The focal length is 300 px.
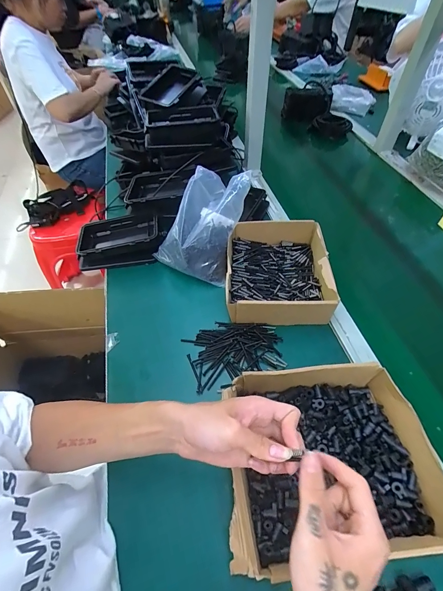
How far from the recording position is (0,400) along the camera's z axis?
0.346 metres

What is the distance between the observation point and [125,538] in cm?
36.5

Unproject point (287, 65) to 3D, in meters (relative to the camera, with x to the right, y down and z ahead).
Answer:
(0.319, -1.109, 1.429)

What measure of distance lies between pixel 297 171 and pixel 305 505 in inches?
47.92

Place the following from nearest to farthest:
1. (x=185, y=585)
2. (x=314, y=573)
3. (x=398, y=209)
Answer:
(x=314, y=573) → (x=185, y=585) → (x=398, y=209)

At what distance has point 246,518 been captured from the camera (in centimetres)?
33.2

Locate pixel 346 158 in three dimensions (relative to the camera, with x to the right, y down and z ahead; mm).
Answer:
(433, -476, 1025)

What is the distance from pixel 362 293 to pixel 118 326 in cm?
100.8

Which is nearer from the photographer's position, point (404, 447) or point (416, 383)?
point (404, 447)

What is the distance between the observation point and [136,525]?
373mm

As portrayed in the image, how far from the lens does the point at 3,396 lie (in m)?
0.360

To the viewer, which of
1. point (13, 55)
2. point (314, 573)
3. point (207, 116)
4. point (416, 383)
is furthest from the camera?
point (13, 55)

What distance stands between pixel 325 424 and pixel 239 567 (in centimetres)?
19.4

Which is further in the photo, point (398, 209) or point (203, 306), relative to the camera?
point (398, 209)

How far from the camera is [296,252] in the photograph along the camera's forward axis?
62.0 centimetres

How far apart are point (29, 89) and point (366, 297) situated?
165.2cm

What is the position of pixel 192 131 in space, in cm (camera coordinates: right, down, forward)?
(-7.0, -39.6, 71.6)

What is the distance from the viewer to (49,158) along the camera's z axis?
132.0 cm

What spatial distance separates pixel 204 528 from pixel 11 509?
9.31 inches

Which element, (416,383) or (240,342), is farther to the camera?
(416,383)

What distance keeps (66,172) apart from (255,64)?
1.060 m

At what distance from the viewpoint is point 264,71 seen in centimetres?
64.9

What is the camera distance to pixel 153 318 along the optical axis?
555mm
